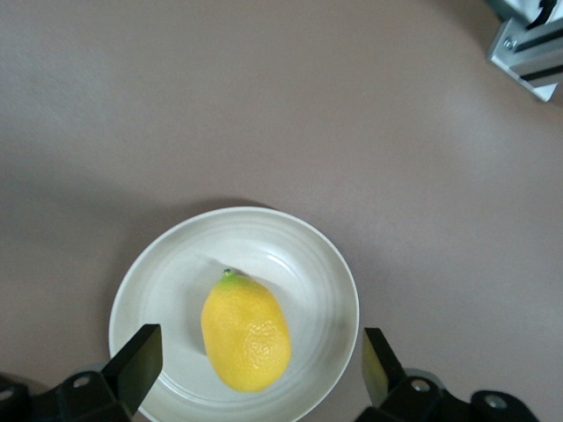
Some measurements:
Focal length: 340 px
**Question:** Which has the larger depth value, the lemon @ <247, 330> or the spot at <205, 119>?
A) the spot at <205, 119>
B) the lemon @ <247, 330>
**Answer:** A

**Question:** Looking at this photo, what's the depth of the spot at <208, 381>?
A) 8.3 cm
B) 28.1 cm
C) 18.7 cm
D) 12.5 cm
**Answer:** B

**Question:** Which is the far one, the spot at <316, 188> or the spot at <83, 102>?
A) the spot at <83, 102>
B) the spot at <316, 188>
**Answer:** B

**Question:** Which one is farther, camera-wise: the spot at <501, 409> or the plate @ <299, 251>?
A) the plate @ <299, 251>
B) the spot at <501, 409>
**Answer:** A

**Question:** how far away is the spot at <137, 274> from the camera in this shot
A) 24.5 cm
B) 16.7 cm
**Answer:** A

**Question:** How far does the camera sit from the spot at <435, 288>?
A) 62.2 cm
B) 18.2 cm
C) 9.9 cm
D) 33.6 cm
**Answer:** D

